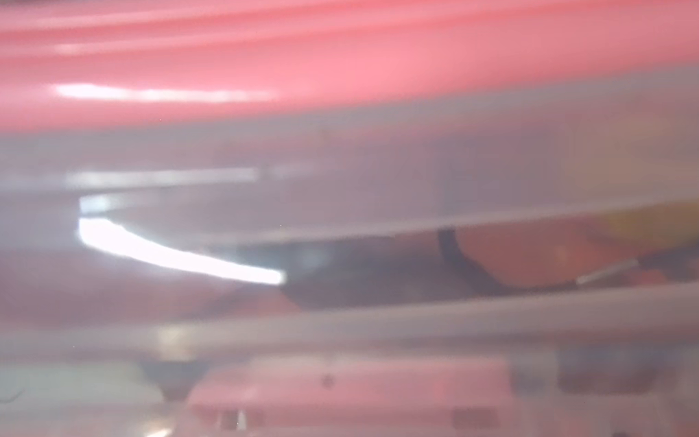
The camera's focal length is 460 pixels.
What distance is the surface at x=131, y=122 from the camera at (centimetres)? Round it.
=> 7
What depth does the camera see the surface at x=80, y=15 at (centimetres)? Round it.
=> 6
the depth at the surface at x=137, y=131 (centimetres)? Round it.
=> 7
